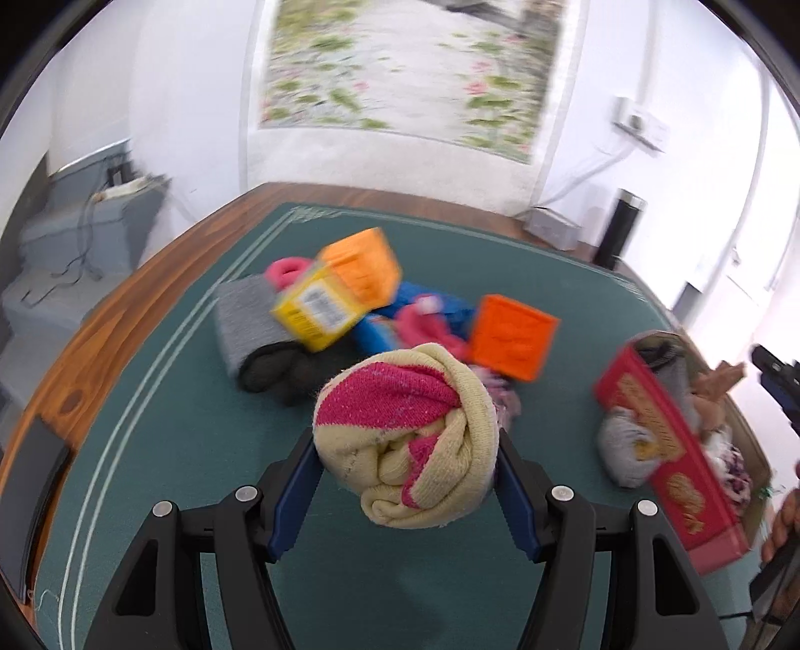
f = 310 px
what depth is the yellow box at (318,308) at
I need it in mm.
194 mm

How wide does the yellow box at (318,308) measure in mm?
48 mm

